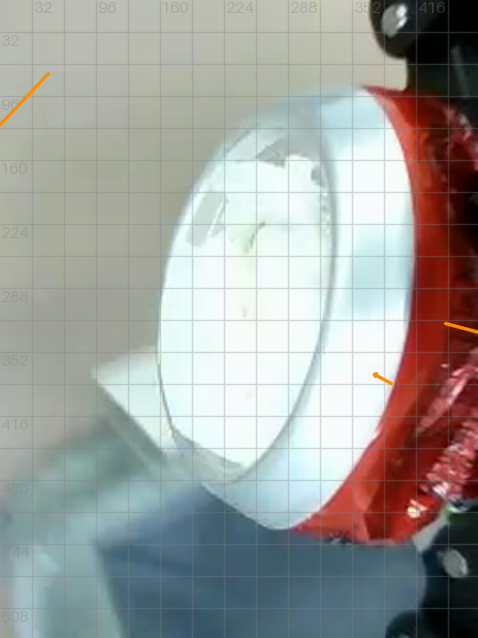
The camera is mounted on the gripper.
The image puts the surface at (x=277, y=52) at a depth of 0.358 m.
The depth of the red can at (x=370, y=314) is 0.095 m.
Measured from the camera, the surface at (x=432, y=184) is 0.098 m away.
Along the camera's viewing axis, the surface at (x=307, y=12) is 0.366 m out.
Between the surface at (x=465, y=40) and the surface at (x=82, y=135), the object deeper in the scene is the surface at (x=82, y=135).
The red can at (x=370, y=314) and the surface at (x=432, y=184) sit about 0.018 m from each other.
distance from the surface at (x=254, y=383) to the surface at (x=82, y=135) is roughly 0.237 m
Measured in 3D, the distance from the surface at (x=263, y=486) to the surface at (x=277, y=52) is 0.288 m.
